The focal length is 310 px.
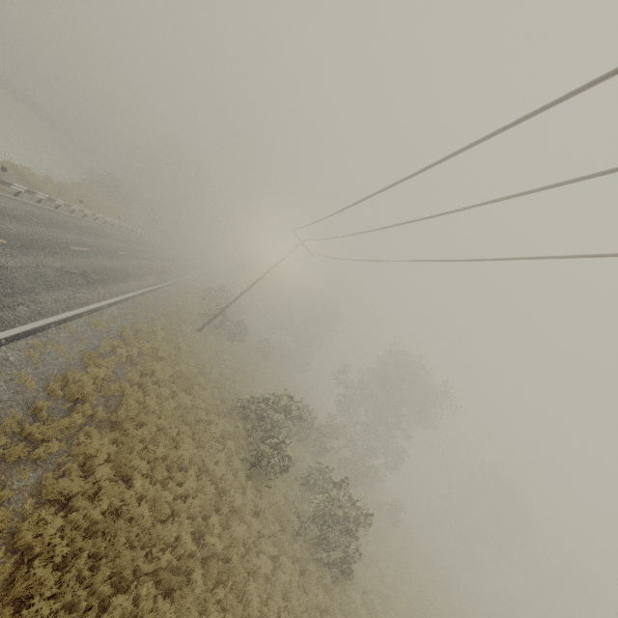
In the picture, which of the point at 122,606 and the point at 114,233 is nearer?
the point at 122,606

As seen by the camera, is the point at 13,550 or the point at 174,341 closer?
the point at 13,550

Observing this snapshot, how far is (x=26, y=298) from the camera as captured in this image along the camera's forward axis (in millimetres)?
10539

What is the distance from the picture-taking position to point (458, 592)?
98.2 ft

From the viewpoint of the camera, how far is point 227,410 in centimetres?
1753

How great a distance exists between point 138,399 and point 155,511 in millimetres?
4620

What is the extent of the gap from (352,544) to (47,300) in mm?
19310

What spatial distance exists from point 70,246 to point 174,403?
11.2 metres

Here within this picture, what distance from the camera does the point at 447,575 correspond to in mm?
30969

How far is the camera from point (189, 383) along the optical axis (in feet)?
52.1

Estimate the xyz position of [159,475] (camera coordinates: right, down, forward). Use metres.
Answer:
(-4.53, 5.06, 9.39)

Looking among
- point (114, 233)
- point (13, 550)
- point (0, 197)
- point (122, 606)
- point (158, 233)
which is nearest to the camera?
point (13, 550)

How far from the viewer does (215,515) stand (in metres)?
10.3

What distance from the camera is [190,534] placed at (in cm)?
907

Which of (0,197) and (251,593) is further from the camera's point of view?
(0,197)

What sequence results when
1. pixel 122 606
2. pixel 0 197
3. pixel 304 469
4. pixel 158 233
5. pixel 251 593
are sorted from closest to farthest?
pixel 122 606
pixel 251 593
pixel 0 197
pixel 304 469
pixel 158 233

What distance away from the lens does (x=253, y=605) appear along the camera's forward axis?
8.24 meters
